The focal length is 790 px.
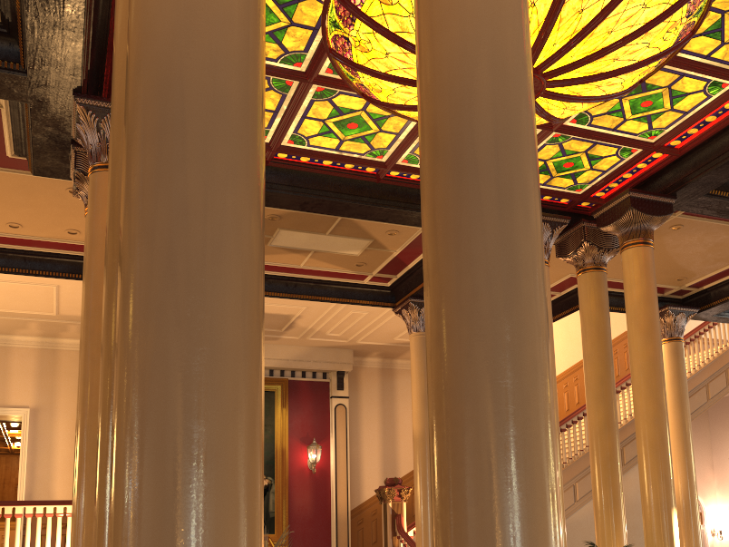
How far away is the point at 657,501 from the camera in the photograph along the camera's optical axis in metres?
7.85

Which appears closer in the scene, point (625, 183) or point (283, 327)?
point (625, 183)

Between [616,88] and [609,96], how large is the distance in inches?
4.7

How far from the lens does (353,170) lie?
29.0 ft

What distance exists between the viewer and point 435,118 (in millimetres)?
2360

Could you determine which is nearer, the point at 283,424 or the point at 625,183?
the point at 625,183

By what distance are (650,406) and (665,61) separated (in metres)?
3.43

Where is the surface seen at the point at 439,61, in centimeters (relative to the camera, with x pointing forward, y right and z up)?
(241, 21, 60)

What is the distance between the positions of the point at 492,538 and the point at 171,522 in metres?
0.79

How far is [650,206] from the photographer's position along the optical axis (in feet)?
29.0

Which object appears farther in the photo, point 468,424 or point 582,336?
point 582,336

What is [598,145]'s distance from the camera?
27.8 feet

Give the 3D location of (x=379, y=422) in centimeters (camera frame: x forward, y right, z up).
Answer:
(1686, 37, -321)

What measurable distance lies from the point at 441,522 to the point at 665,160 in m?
7.64

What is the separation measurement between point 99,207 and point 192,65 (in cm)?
511

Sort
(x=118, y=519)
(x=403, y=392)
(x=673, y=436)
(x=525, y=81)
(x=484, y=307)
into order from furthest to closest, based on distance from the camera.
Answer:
(x=403, y=392), (x=673, y=436), (x=525, y=81), (x=484, y=307), (x=118, y=519)

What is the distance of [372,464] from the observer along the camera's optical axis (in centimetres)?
1649

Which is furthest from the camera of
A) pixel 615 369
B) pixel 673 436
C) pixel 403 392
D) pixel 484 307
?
pixel 615 369

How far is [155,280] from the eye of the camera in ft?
5.98

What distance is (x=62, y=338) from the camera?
15.1 meters

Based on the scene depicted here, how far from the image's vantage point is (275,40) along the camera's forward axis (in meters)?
6.78

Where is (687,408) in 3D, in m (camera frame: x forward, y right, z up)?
(12.44, 5.27, -2.16)

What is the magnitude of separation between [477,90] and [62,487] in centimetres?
1398
